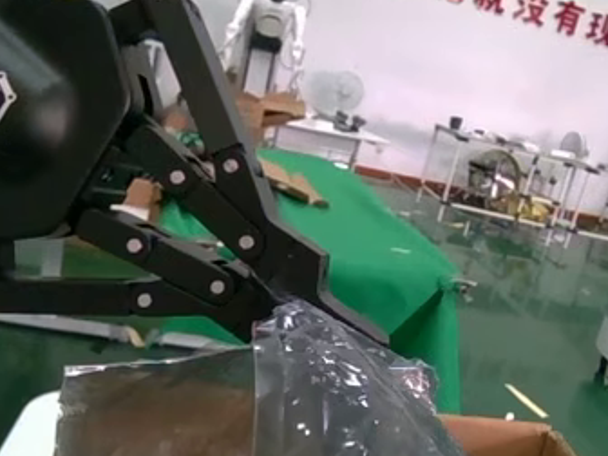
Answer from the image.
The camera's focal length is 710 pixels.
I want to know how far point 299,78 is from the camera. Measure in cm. 620
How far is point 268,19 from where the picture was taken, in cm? 564
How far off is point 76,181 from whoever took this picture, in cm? 21
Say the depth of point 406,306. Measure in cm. 142
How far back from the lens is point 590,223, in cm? 616
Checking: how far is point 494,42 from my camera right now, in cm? 620
